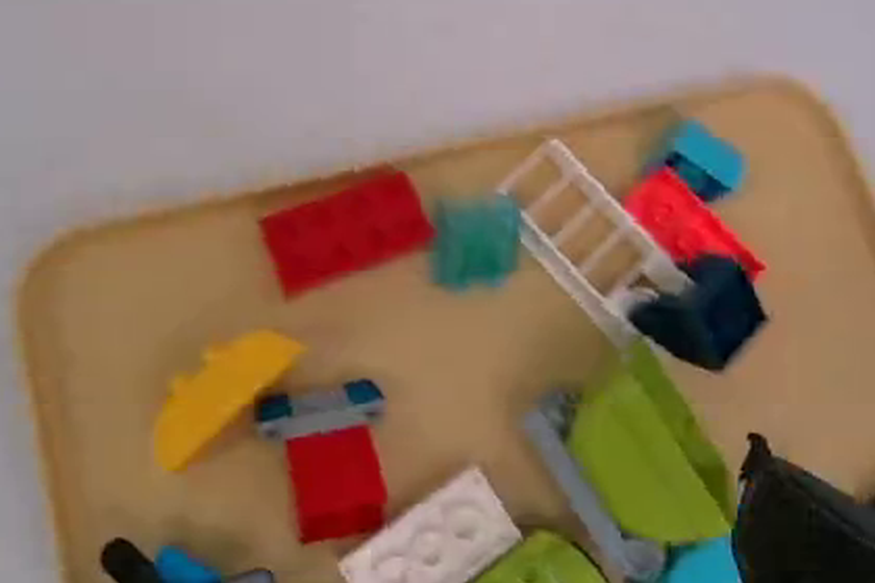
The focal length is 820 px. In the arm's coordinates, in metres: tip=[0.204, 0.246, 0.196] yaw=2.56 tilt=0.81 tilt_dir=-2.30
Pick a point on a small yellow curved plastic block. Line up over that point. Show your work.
Small yellow curved plastic block: pixel (240, 369)
Where the gripper would land: (246, 504)
Gap right in the picture ≈ -0.006 m
Gap up in the picture ≈ 0.045 m
Picture right, in the arm's axes = (cos(yaw), sin(yaw)) = (cos(2.56), sin(2.56)) = (-0.836, 0.549)
Picture up, in the arm's axes = (-sin(yaw), cos(yaw)) = (-0.549, -0.836)
Move = gap right × picture right + gap up × picture up = -0.006 × (-0.836, 0.549) + 0.045 × (-0.549, -0.836) = (-0.020, -0.041) m
Goal = tip + move = (0.204, 0.246) + (-0.020, -0.041) = (0.184, 0.205) m
Length of the move = √((-0.020)² + (-0.041)²) = 0.046 m
Lined up to begin with (within 0.02 m)? 0.046 ≥ 0.02, so no
